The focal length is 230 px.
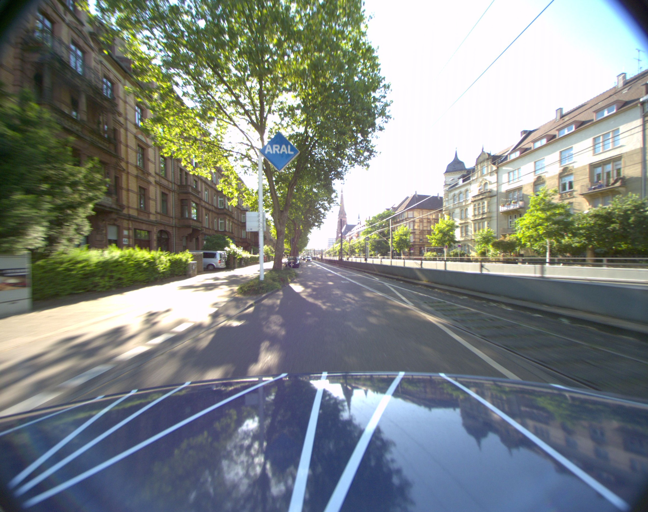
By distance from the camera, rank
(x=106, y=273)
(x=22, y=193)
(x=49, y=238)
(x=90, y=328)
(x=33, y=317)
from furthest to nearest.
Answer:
(x=106, y=273)
(x=49, y=238)
(x=33, y=317)
(x=22, y=193)
(x=90, y=328)

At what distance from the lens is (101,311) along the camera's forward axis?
6674 mm

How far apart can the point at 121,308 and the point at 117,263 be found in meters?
3.16

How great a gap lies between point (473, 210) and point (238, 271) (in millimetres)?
42395

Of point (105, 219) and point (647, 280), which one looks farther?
point (105, 219)

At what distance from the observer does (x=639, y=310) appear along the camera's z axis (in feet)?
13.6

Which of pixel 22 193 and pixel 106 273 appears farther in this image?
pixel 106 273

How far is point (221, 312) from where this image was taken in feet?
22.8

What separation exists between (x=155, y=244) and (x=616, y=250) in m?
43.3

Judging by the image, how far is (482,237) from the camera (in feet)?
108

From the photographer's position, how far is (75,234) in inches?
314

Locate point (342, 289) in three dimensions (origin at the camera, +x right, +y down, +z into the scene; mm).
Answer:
(860, 1543, 11190)

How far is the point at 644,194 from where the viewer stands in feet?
72.1

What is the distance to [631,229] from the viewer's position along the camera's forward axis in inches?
726

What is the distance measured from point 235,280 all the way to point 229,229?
2775cm

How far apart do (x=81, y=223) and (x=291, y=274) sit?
34.0 feet

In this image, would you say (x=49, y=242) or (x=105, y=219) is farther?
(x=105, y=219)

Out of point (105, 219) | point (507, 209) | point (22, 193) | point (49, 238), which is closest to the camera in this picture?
point (22, 193)

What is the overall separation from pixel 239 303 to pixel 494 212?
4525 cm

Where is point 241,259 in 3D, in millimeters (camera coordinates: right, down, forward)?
(-10738, 74, 29051)

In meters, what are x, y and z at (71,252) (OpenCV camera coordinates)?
(-8.52, -0.19, 7.64)

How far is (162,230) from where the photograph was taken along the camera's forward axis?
2261 centimetres

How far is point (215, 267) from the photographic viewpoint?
2208 centimetres
